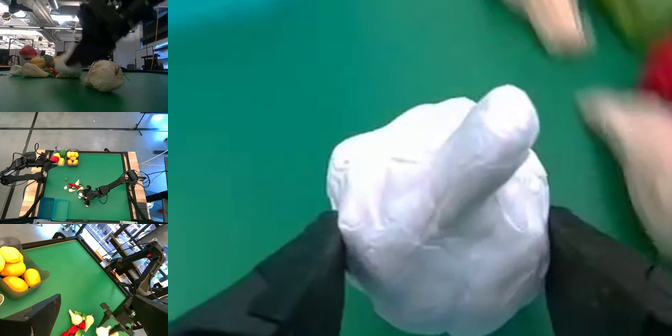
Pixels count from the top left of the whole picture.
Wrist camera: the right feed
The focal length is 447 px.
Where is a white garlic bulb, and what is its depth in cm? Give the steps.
Pixel: (442, 217)
Edge pixels: (346, 245), (548, 199)
Apparent size = sqrt((548 - 346)^2 + (245 - 199)^2) = 207 px
Real size ≈ 4.4 cm
Distance from the camera = focal length * real size / apparent size = 447 * 4.4 / 207 = 9.5 cm
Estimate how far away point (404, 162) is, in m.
0.095
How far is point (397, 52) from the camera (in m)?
0.176
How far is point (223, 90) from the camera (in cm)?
18.3
